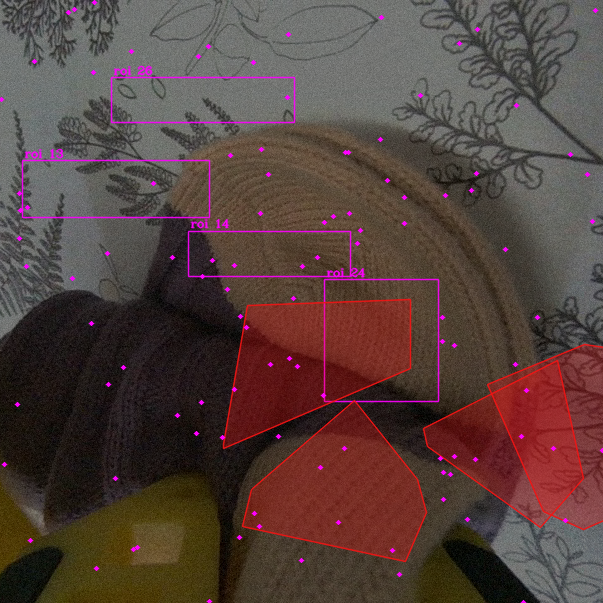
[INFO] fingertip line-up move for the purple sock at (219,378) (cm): left by 0.6, then up by 2.1
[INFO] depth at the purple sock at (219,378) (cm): 9.0
